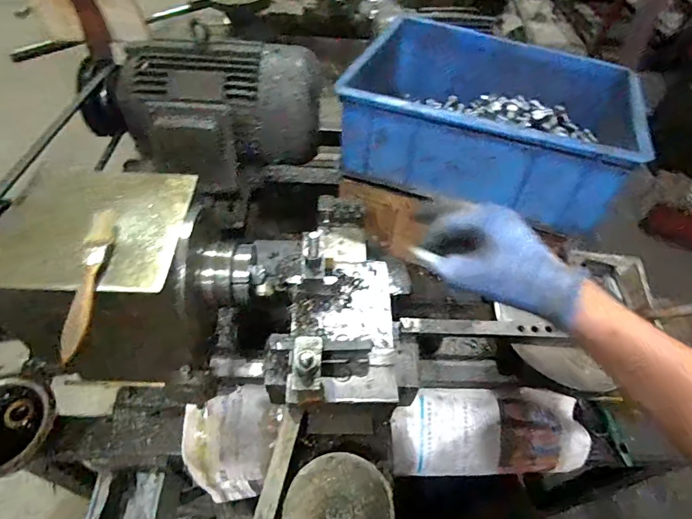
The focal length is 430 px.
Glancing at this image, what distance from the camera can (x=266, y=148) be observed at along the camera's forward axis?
2.353 ft

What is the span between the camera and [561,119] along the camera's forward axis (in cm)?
74.1

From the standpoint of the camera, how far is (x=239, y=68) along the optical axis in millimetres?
650

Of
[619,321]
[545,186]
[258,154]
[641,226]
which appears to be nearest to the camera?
[619,321]

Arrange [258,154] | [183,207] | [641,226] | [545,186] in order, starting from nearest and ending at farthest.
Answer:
[183,207] < [545,186] < [258,154] < [641,226]

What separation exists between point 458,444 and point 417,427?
0.058 m

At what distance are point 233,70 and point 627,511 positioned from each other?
143.3cm

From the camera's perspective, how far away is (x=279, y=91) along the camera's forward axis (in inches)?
26.14

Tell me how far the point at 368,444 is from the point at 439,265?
235 millimetres

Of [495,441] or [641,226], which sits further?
[641,226]

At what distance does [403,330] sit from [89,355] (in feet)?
1.522

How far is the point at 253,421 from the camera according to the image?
58.4 centimetres

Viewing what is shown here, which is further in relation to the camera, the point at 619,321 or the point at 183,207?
the point at 183,207

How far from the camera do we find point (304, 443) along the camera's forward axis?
44.4 centimetres

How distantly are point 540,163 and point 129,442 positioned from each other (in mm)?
664

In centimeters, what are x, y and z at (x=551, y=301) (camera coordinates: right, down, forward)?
(14.9, 3.1, 31.1)

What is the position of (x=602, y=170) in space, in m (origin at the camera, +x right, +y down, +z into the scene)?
(0.312, -0.108, 0.521)

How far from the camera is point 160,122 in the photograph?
23.87 inches

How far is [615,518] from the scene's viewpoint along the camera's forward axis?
116.2 cm

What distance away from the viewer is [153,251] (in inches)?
16.32

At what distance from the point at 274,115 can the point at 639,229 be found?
7.320 ft

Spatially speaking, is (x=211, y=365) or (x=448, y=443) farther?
(x=448, y=443)

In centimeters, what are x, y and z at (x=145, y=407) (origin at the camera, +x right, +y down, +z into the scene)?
(-28.1, 20.8, 60.4)
